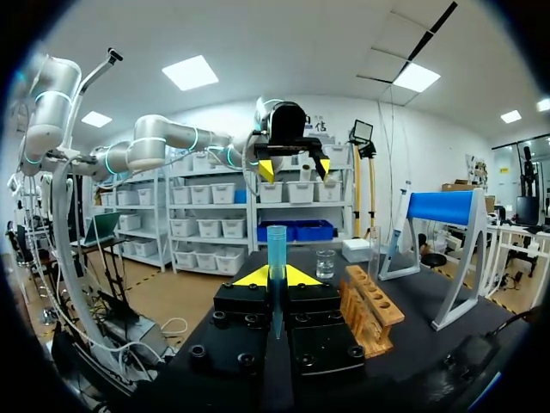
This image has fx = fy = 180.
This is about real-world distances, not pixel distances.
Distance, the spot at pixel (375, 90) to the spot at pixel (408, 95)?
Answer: 0.64 metres
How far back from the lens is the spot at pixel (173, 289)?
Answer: 1.66 metres
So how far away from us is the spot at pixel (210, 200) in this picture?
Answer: 2.09 metres
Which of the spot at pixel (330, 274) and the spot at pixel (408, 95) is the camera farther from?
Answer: the spot at pixel (408, 95)
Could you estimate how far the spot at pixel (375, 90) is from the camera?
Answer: 2.12 metres
